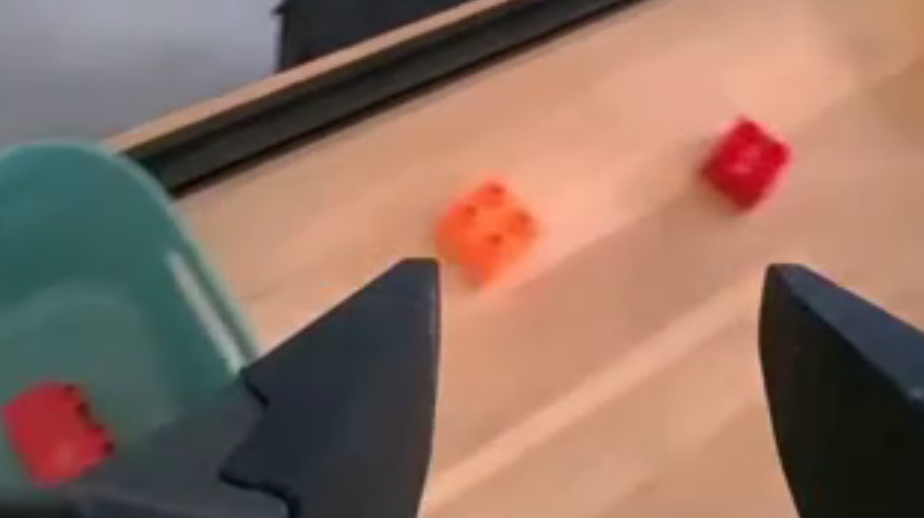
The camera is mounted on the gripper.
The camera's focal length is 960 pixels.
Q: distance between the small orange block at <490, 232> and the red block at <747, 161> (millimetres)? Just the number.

137

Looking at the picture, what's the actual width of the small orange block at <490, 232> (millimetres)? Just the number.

36

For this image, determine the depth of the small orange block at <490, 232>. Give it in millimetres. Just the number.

401

